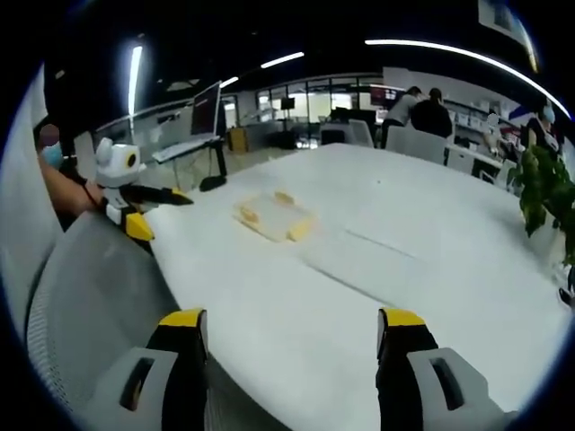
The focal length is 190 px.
> Depth-wise, which is further back, the container at (x=274, y=218) or the monitor at (x=207, y=108)?
a) the container b) the monitor
b
> Depth-wise, which is further back, the spot at pixel (x=154, y=250) or the spot at pixel (x=159, y=114)?
a) the spot at pixel (x=159, y=114) b) the spot at pixel (x=154, y=250)
a
> Depth-wise, which is further back, the spot at pixel (x=385, y=189) or the spot at pixel (x=295, y=357)?
a) the spot at pixel (x=385, y=189) b) the spot at pixel (x=295, y=357)
a
> Depth-wise, which is further back, the spot at pixel (x=225, y=244) or the spot at pixel (x=376, y=75)?
a) the spot at pixel (x=225, y=244) b) the spot at pixel (x=376, y=75)
b
> So how far away from us is the spot at pixel (x=358, y=92) in this picture?
a) 405 centimeters b) 207 centimeters c) 106 centimeters
a
> Estimate the distance that separates the monitor at (x=207, y=108) and the container at (x=274, y=218).
a) 42 centimeters b) 65 centimeters c) 157 centimeters d) 101 centimeters
b
> Please compute the straight-line distance between the spot at pixel (x=385, y=189) and the spot at pixel (x=225, y=244).
a) 46 centimeters b) 77 centimeters
a
